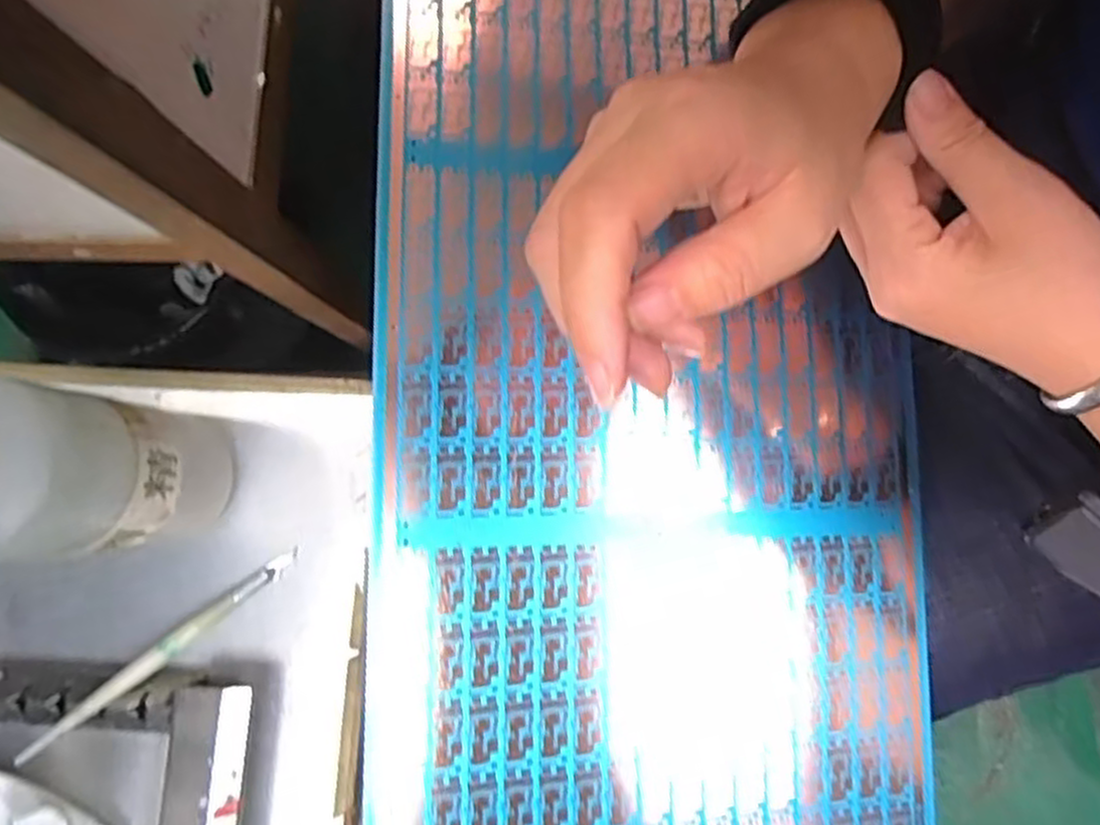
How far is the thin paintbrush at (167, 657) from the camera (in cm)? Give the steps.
Edges: (14, 769), (296, 550)
Real size across the view ~ 18.1 cm
Apparent size = sqrt((296 - 14)**2 + (769 - 550)**2) = 357 px
Focal length ~ 770 px
Distance from the camera = focal length * real size / apparent size = 770 * 18.1 / 357 = 39.0 cm
